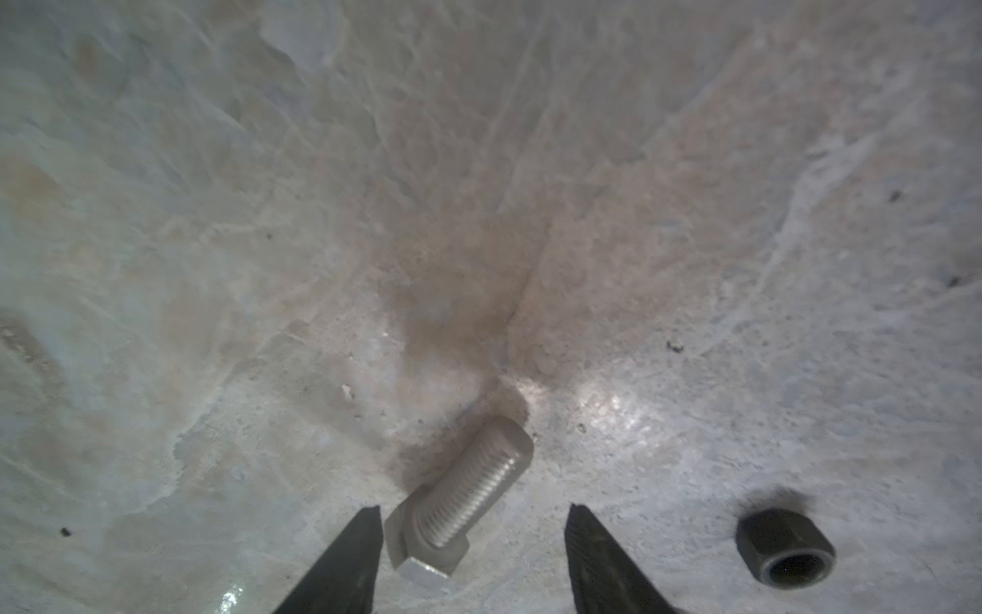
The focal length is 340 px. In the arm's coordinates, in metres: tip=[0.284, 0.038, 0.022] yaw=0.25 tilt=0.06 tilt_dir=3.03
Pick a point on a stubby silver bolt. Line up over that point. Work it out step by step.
Stubby silver bolt: at (471, 486)
Where the gripper would land: (471, 524)
Error right in the picture: about 0.000 m
Error up in the picture: about 0.011 m
Picture right, in the arm's axes = (cos(yaw), sin(yaw)) = (cos(0.25), sin(0.25)) = (0.969, 0.247)
Picture up, in the arm's axes = (-sin(yaw), cos(yaw)) = (-0.247, 0.969)
Move = error right * picture right + error up * picture up = 0.000 * (0.969, 0.247) + 0.011 * (-0.247, 0.969) = (-0.003, 0.011) m
New position = tip + move = (0.284, 0.038) + (-0.003, 0.011) = (0.281, 0.049) m
Distance to move = sqrt((-0.003)^2 + 0.011^2) = 0.011 m
Already lined up (within 0.02 m)? 0.011 < 0.02, so yes
